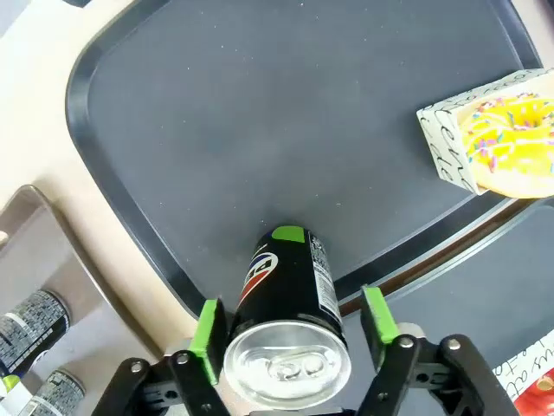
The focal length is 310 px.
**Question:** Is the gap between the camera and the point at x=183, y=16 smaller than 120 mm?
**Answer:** no

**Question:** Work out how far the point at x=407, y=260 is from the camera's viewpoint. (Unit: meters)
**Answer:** Somewhere near 0.224 m.

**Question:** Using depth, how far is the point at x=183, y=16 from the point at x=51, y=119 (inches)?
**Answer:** Around 5.5 in, point to point.

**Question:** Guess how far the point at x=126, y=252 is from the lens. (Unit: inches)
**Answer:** Looks like 9.3 in.

